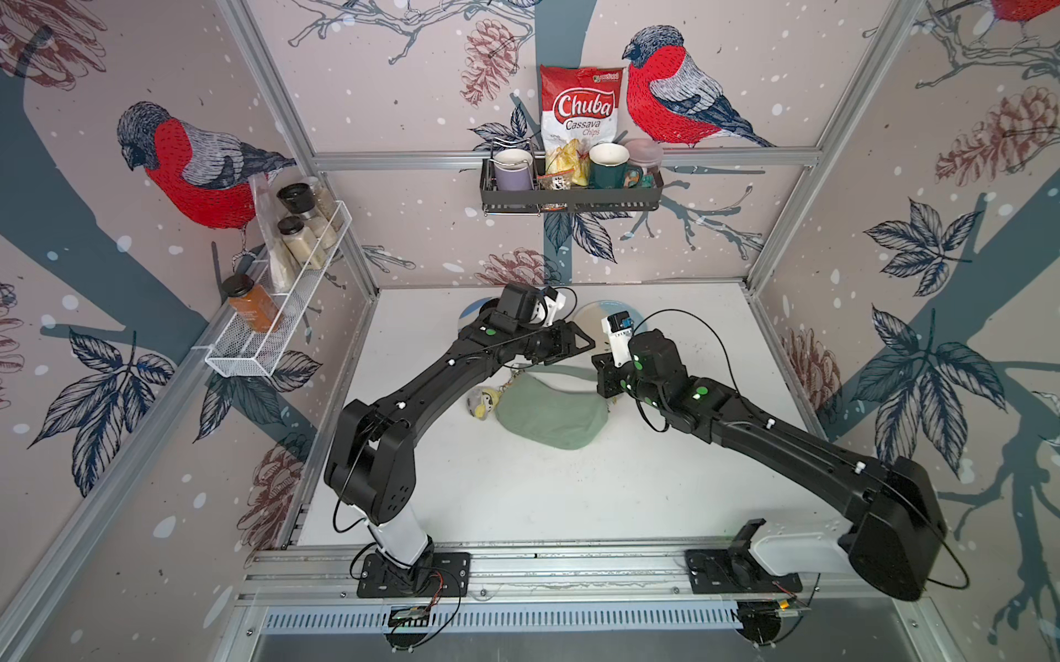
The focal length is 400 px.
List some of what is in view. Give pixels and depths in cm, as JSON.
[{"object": "green mug", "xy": [610, 165], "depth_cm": 81.2}, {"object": "pink lidded jar", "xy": [646, 155], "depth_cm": 86.0}]
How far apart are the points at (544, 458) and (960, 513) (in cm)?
72.5
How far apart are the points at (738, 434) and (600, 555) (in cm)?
42.4
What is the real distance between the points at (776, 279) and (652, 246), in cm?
37.0
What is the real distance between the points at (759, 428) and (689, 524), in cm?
40.9
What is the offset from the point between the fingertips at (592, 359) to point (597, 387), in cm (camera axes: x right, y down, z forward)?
-0.1, 4.2, -7.9
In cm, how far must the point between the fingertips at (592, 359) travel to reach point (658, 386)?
22.2
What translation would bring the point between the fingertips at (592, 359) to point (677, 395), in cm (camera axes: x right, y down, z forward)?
10.6, 3.4, -19.4
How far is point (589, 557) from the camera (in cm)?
77.7
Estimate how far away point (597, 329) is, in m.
1.12
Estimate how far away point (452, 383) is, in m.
0.54
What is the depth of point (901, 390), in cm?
77.2
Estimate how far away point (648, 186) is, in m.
0.90
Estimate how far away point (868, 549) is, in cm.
42.4
